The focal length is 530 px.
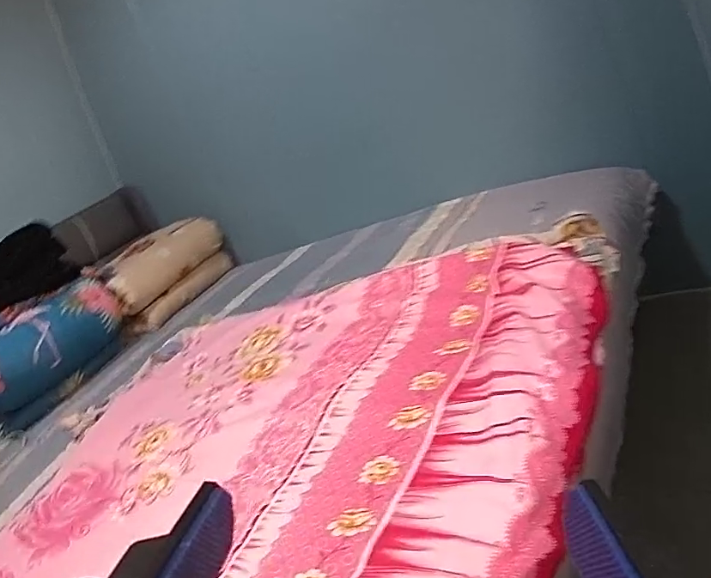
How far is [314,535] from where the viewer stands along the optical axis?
537mm

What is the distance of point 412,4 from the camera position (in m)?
1.571

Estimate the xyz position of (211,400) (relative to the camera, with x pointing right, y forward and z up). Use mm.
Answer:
(-292, 1021, -219)

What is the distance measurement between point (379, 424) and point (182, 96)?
6.795ft

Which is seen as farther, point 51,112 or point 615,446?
point 51,112

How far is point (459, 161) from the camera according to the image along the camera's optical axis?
1757 millimetres

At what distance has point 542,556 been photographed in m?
0.415

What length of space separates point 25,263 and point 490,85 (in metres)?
1.763

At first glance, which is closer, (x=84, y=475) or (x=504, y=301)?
(x=504, y=301)

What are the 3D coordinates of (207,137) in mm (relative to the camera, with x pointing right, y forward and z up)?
(-678, 2282, 696)

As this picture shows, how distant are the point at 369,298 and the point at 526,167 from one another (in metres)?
0.869

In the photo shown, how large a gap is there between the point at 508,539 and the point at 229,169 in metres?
2.145

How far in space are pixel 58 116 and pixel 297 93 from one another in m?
1.522

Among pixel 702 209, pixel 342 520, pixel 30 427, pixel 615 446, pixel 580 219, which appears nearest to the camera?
pixel 342 520

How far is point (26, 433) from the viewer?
153.3 cm

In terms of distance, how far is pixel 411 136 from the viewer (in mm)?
1805

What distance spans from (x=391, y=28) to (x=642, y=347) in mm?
1306

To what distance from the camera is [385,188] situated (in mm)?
1960

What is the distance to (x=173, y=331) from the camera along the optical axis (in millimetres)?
1862

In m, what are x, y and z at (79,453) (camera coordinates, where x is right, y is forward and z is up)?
(-0.663, 1.084, -0.366)

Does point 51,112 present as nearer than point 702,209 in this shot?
No

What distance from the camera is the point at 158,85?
2.290m

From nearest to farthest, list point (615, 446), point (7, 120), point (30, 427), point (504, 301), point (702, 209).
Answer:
point (615, 446) < point (504, 301) < point (702, 209) < point (30, 427) < point (7, 120)
